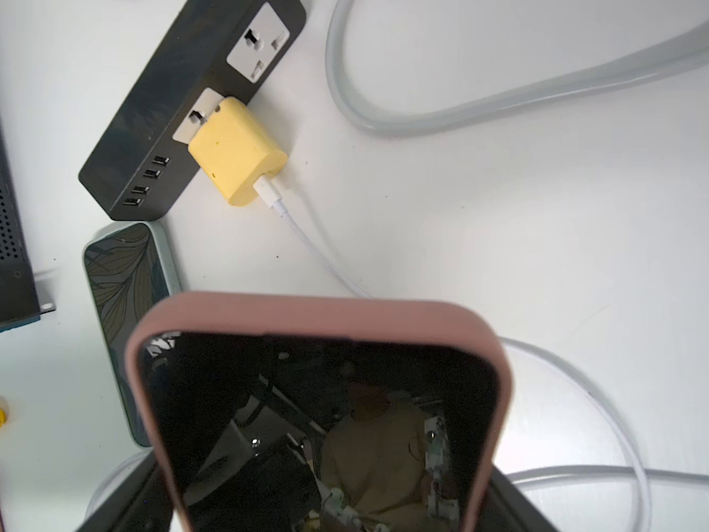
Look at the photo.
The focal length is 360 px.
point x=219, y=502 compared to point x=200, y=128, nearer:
Point x=219, y=502
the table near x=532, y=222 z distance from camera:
19.7cm
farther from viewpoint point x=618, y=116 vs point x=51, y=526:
Point x=51, y=526
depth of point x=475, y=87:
19.5cm
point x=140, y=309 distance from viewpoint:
23.8cm
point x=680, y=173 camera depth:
18.4cm
